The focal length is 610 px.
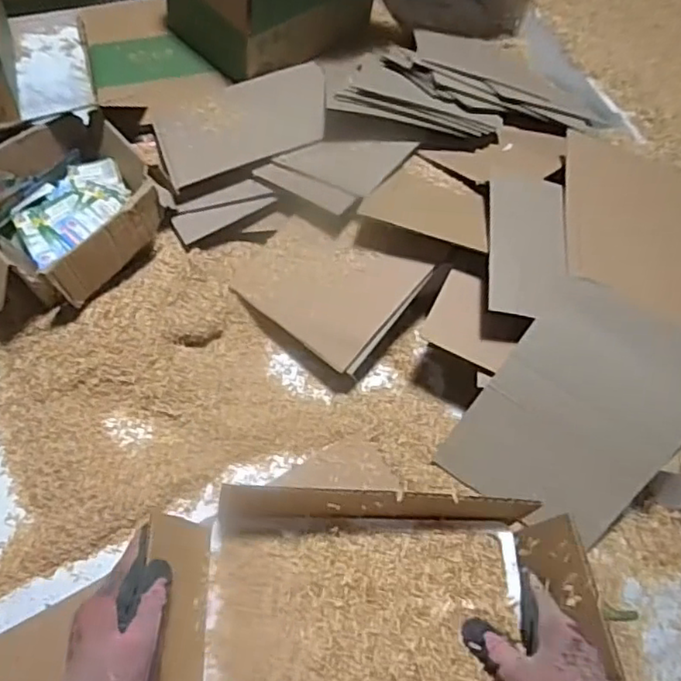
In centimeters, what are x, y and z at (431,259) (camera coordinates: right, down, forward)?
(9.6, -8.9, 72.1)

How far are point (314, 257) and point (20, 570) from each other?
46.3 centimetres

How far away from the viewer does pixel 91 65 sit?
35.60 inches

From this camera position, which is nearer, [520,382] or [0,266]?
[0,266]

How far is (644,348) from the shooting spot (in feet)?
2.160

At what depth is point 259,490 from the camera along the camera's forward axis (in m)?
0.492

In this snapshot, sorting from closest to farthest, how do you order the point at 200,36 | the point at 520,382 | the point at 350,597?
the point at 350,597, the point at 520,382, the point at 200,36

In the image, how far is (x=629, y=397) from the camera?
0.662m

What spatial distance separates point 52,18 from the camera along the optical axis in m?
0.962

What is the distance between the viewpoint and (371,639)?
1.484ft

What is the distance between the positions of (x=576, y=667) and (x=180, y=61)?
2.973 ft

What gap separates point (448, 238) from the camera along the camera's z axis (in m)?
0.697

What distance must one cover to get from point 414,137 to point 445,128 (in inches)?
1.44

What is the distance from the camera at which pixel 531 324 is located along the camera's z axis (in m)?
0.652

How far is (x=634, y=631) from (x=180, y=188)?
0.685m

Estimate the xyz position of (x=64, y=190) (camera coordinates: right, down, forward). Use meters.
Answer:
(-0.329, -0.176, 0.695)

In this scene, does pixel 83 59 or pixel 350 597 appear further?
pixel 83 59

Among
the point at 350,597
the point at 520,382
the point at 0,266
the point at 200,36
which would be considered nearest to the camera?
the point at 350,597

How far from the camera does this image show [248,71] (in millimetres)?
855

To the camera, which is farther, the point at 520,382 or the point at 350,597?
the point at 520,382

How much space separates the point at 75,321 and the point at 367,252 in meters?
0.345

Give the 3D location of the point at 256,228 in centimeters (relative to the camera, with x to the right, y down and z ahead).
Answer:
(-11.2, -13.9, 77.1)

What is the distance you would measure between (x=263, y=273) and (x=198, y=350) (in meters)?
0.119
